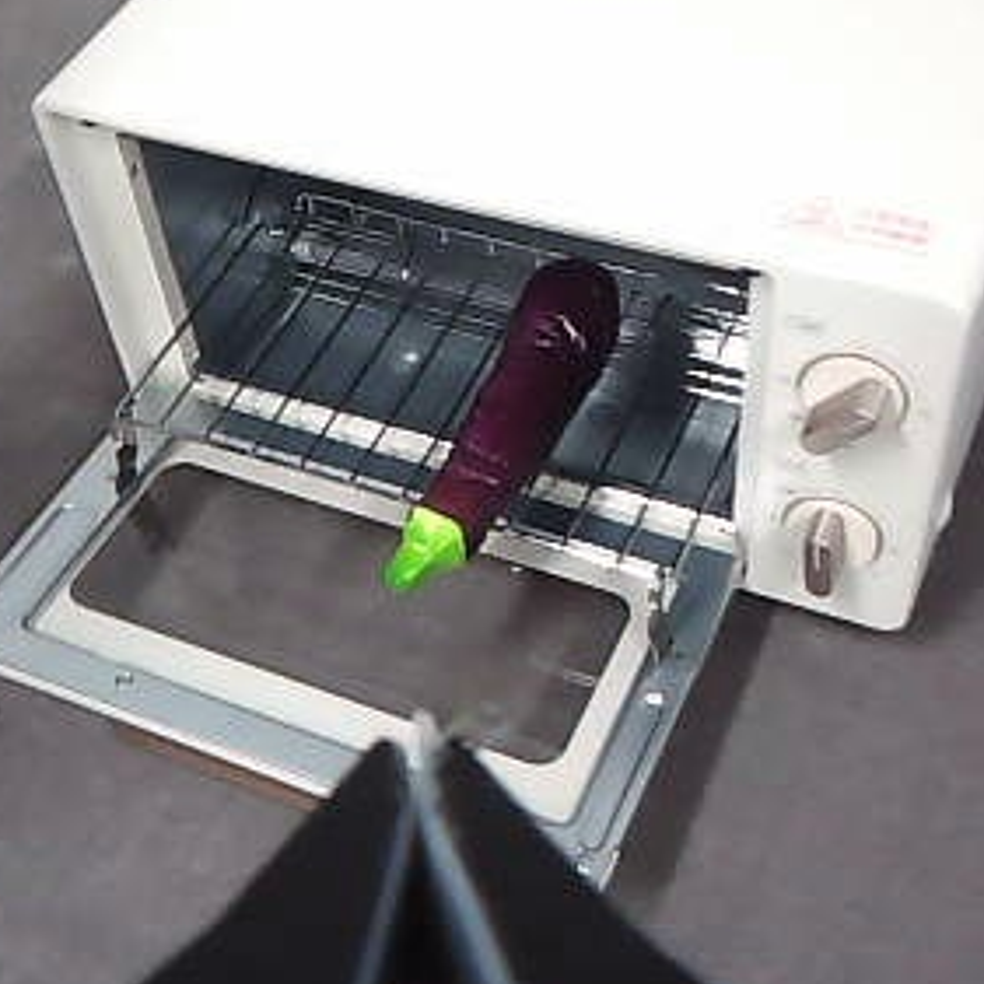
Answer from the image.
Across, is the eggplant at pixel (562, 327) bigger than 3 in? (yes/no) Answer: No.
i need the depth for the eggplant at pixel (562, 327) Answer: From the lens, the eggplant at pixel (562, 327) is about 62.0 cm away.
